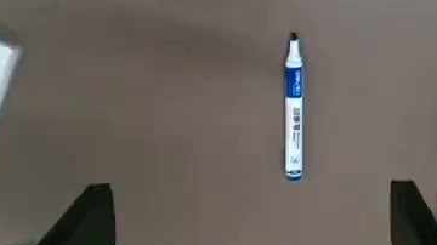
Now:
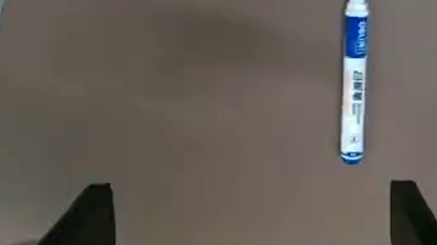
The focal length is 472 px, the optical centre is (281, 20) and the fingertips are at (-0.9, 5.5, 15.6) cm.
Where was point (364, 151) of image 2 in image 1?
[303, 169]
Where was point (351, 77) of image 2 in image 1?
[291, 112]
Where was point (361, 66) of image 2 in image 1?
[298, 103]
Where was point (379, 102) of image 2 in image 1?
[313, 130]
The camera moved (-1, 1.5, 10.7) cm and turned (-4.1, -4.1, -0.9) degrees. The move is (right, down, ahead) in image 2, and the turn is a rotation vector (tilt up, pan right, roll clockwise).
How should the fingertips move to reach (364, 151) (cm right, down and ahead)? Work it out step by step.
Same point in image 1: (303, 169)
Lens distortion: small
Without the rotation = (303, 169) rotated by (4.1, 4.1, 0.9) degrees = (334, 134)
Disparity in x = 334 − 364 = -30 px
Pixels from centre = 334 − 281 = 53 px
Depth = (focal length × move right − pixels from centre × move ahead) ÷ disparity = (472 × (-1) − 53 × 10.7) ÷ (-30) = (-472 − 567.1) ÷ (-30) = -1039.1 ÷ (-30) = 34.6 cm
Right of the camera = (x − centre x) × depth ÷ focal length = (364 − 281) × 34.6 ÷ 472 = 6.1 cm
Down from the camera = (y − centre y) × depth ÷ focal length = (151 − 20) × 34.6 ÷ 472 = 9.6 cm
From the fingertips = (right, down, depth) − fingertips = (6.1, 9.6, 34.6) − (-0.9, 5.5, 15.6) = (7.0, 4.1, 19.0) cm
Would closing now pinch that exact spot? no
